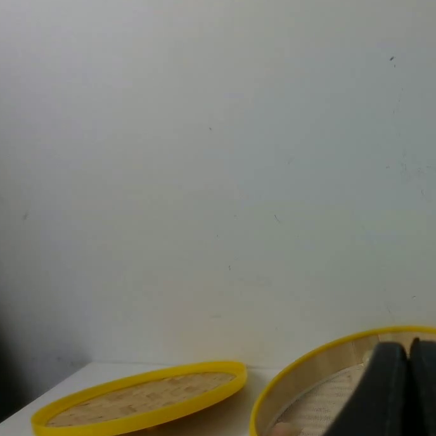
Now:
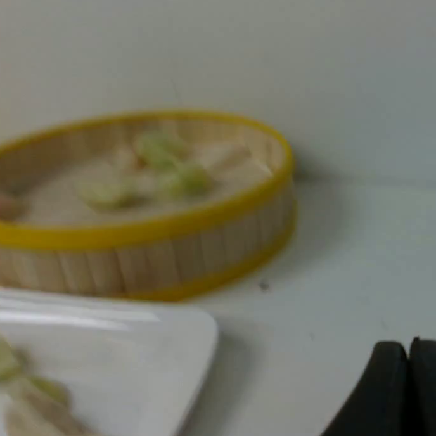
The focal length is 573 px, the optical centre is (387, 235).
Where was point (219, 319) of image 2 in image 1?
out of view
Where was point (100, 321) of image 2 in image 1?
out of view
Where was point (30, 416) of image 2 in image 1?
out of view
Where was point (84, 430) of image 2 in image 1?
out of view
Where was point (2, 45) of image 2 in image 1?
[264, 292]
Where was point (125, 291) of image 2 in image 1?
out of view
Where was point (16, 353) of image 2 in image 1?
out of view
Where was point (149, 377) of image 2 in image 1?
out of view
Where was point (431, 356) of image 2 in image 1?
on the gripper
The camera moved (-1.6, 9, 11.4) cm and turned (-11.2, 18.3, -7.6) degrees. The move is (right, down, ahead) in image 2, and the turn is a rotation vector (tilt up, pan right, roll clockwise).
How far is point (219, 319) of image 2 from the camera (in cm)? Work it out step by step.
In image 1: out of view, so can't triangulate
Estimated depth ≈ 43.1 cm
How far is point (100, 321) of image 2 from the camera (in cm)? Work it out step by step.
In image 1: out of view, so can't triangulate
Estimated depth ≈ 39.6 cm
